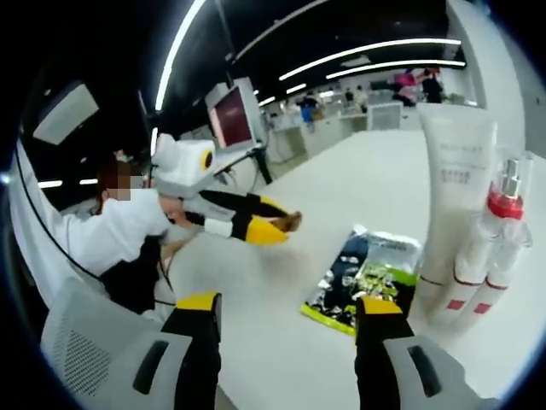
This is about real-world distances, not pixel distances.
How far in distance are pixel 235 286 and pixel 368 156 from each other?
22.18 inches

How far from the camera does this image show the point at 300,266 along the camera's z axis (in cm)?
25.6

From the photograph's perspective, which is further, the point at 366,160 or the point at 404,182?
the point at 366,160

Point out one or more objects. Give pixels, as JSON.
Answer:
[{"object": "tall white tube", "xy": [457, 184]}]

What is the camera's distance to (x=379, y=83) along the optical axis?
9.698 feet

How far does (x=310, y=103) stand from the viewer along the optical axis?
3611 mm

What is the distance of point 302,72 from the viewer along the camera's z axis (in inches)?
138.85

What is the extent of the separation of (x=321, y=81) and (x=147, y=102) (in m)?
3.965

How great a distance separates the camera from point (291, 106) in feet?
13.331

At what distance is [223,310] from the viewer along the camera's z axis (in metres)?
0.223

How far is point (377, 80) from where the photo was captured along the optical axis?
293.6 cm

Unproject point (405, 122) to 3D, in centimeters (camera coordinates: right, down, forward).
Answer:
(140.4, -104.7, 154.6)

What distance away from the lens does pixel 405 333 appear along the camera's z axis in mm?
54

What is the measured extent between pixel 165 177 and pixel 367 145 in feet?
2.435

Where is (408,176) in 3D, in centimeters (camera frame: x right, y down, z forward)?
(30.5, -9.0, 36.2)

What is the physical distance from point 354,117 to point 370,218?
2.447 m

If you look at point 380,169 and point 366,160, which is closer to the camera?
point 380,169

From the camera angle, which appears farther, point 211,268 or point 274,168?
point 274,168
